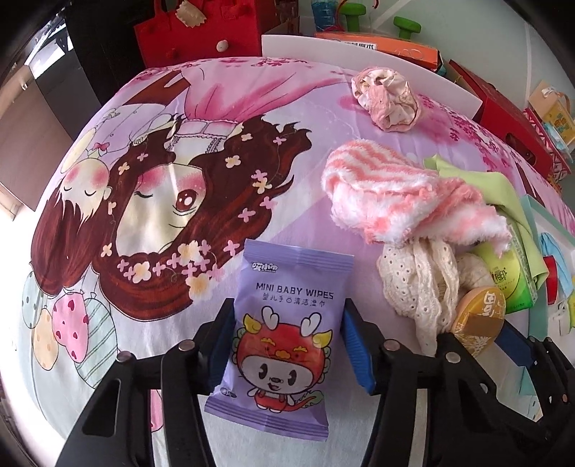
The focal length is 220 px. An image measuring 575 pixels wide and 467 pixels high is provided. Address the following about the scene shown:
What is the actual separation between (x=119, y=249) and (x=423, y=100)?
40.9cm

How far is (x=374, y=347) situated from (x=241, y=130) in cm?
19.0

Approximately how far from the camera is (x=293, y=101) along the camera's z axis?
19.6cm

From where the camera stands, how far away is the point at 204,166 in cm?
15.8

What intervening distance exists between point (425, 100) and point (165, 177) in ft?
1.171

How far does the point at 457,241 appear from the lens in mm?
97

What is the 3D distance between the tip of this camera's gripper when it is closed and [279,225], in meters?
0.050

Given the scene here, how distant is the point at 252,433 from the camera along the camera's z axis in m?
0.094

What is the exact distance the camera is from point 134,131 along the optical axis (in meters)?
0.170

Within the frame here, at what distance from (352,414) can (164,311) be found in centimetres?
13.1

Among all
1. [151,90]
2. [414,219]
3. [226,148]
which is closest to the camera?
[414,219]

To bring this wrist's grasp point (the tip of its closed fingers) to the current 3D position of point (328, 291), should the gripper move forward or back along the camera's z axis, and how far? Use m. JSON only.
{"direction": "back", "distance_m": 0.024}

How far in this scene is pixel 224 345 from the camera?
8.8 cm

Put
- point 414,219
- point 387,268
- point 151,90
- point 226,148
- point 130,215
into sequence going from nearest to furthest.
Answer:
point 414,219, point 387,268, point 130,215, point 226,148, point 151,90

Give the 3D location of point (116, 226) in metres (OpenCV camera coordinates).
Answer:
(-0.136, -0.017, 0.138)

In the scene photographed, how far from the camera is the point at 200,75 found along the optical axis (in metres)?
0.223

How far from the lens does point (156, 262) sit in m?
0.131

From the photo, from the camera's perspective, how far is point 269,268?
112 millimetres

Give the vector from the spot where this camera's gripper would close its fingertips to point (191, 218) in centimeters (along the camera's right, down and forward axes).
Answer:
(-6.5, -5.5, 1.1)

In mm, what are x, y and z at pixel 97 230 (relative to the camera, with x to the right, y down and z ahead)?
(-160, -15, 136)

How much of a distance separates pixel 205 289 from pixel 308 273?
0.206 feet

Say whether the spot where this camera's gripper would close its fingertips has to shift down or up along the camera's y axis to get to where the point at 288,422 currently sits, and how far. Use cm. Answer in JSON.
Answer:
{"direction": "down", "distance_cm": 5.1}

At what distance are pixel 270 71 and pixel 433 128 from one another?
0.736ft

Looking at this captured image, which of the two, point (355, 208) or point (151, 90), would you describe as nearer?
point (355, 208)

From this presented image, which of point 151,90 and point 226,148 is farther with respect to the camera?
point 151,90

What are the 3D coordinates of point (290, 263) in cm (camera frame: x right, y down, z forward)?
(0.2, 0.8, 11.3)

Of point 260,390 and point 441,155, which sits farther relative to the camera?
point 441,155
